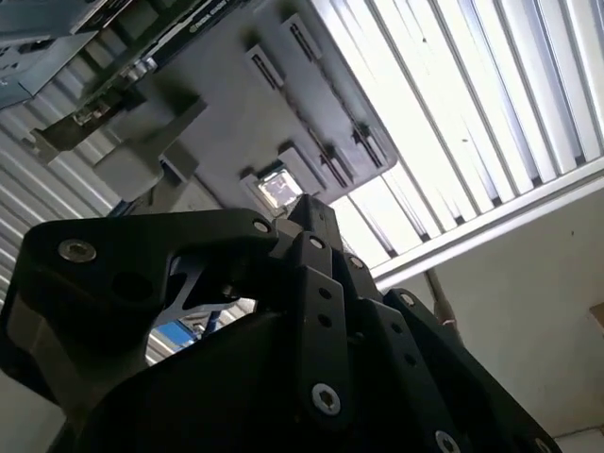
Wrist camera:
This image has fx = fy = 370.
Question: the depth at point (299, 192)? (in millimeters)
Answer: Roughly 358 mm.

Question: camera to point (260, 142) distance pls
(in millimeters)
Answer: Looks like 344 mm.

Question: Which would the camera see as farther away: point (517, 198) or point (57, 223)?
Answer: Point (517, 198), it's more distant.

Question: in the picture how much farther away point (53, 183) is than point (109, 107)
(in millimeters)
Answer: 96 mm farther.

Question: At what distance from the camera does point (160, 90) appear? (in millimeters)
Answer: Its depth is about 322 mm.

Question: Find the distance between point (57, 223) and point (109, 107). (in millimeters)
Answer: Just about 253 mm.

